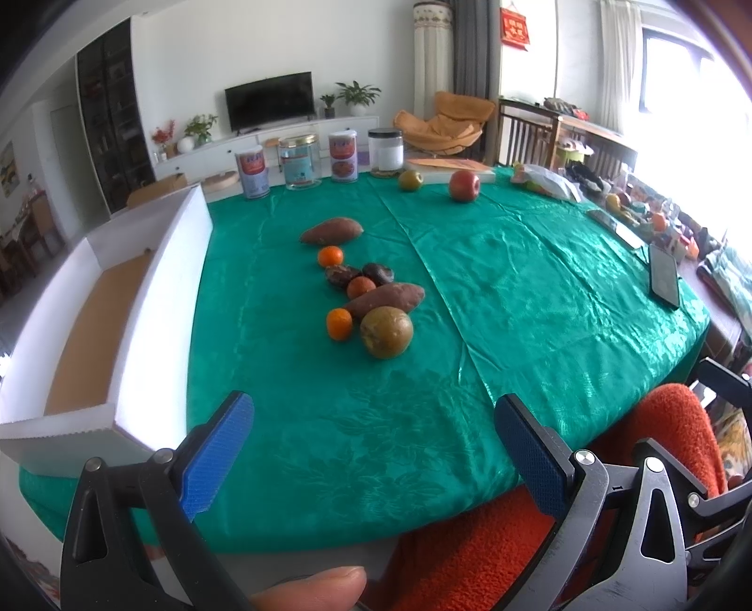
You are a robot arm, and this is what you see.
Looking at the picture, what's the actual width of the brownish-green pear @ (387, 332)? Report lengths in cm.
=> roughly 4.8 cm
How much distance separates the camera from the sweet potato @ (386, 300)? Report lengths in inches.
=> roughly 11.4 in
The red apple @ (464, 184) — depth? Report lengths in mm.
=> roughly 502 mm
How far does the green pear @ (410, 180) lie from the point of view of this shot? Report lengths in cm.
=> roughly 55.8 cm
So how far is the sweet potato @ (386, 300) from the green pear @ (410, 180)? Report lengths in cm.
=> roughly 38.1 cm
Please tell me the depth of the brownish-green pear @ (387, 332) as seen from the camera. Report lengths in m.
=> roughly 0.252 m
